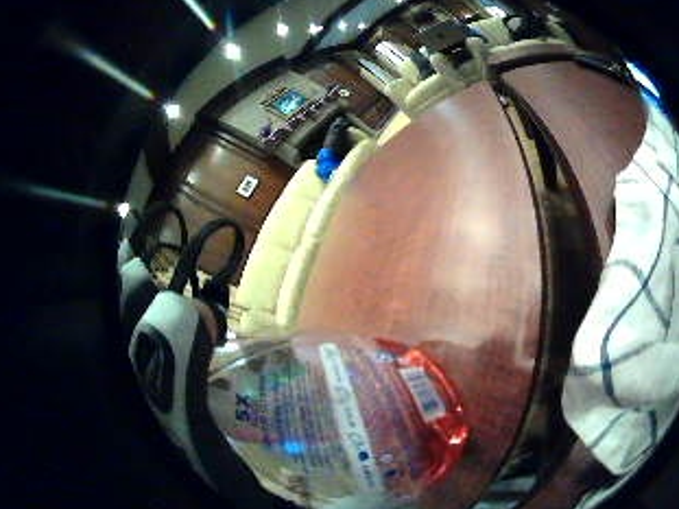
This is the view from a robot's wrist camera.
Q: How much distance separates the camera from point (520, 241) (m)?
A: Its depth is about 0.069 m.
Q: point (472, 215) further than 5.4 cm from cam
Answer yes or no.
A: yes
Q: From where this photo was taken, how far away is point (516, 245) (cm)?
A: The depth is 7.2 cm.
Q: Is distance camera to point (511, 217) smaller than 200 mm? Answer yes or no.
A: yes
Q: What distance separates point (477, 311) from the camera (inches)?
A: It's about 3.3 in away.
